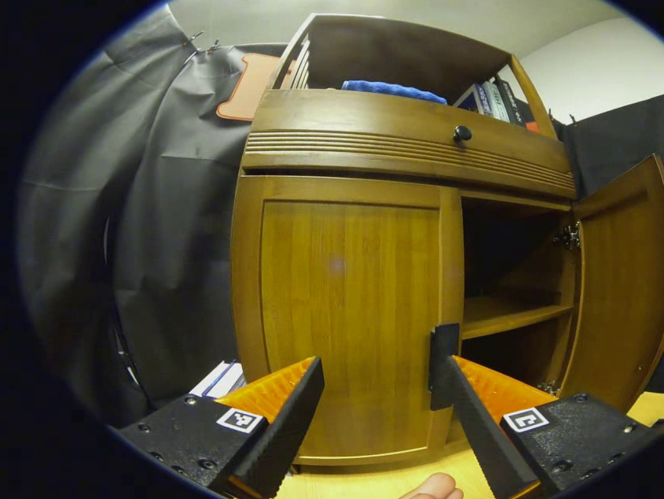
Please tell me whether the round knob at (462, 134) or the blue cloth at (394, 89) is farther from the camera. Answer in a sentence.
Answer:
Of the two, the round knob at (462, 134) and the blue cloth at (394, 89), the farther is the blue cloth.
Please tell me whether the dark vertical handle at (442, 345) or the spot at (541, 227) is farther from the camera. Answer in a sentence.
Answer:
Of the two, the dark vertical handle at (442, 345) and the spot at (541, 227), the farther is the spot at (541, 227).
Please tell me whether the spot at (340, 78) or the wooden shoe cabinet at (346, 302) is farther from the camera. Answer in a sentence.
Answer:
Of the two, the spot at (340, 78) and the wooden shoe cabinet at (346, 302), the farther is the spot at (340, 78).
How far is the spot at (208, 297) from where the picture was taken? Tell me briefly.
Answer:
The spot at (208, 297) sits 60.5 cm from the camera.
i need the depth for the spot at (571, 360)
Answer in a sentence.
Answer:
The spot at (571, 360) lies at roughly 26.1 cm from the camera.
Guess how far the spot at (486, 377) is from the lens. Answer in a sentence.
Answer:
The spot at (486, 377) has a depth from the camera of 10.1 cm.
